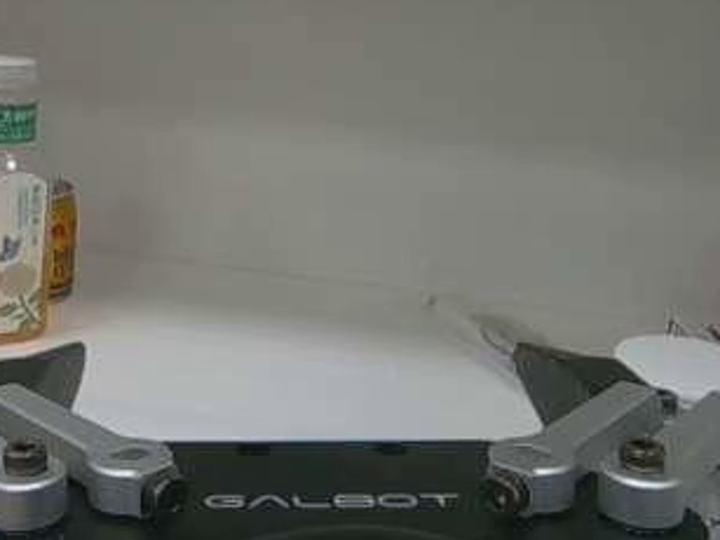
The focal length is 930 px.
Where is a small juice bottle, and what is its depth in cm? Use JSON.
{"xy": [3, 205], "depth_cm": 63.9}
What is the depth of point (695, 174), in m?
0.793
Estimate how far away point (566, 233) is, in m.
0.818
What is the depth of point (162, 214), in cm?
86.6
